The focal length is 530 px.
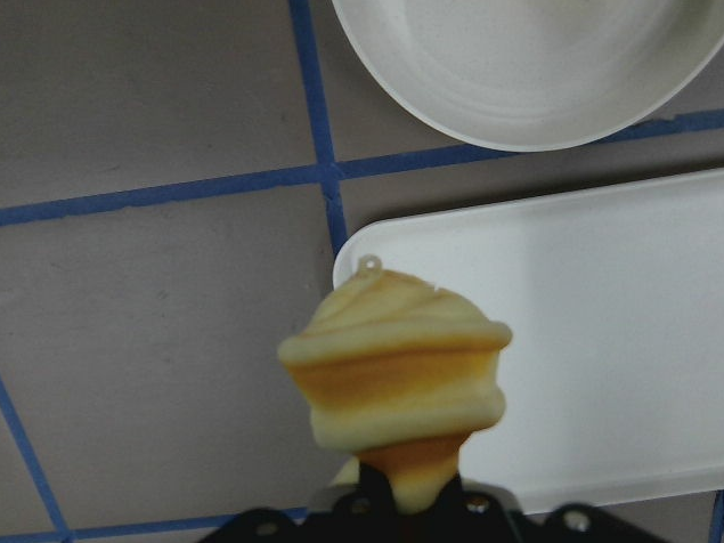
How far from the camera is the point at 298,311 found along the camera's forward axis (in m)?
0.324

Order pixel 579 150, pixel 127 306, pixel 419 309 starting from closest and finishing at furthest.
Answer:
pixel 419 309 < pixel 579 150 < pixel 127 306

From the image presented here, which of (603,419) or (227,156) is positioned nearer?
(227,156)

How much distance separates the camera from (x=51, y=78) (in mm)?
277

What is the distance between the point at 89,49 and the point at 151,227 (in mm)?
97

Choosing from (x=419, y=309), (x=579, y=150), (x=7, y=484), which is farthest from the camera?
(x=7, y=484)

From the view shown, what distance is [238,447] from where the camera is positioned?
1.187ft

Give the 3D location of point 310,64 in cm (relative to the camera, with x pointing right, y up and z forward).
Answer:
(-2.6, 10.7, 27.3)

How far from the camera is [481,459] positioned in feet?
1.184

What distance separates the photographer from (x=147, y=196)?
0.982 ft

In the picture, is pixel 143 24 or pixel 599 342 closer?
pixel 143 24

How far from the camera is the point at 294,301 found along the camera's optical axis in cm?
32.2

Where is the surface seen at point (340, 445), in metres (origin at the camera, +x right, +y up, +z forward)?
(-0.005, -0.043, 0.131)

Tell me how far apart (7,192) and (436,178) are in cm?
24.2

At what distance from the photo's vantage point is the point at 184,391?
34.6 centimetres

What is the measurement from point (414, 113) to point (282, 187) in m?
0.087

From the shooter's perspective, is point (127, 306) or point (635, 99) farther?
point (127, 306)

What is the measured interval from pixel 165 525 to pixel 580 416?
304 mm

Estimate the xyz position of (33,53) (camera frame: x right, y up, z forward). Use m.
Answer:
(-0.169, 0.113, 0.272)

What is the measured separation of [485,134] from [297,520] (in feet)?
0.971

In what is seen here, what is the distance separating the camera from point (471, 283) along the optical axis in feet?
1.032

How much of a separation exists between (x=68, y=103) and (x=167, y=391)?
182mm

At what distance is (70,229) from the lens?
30.7 centimetres
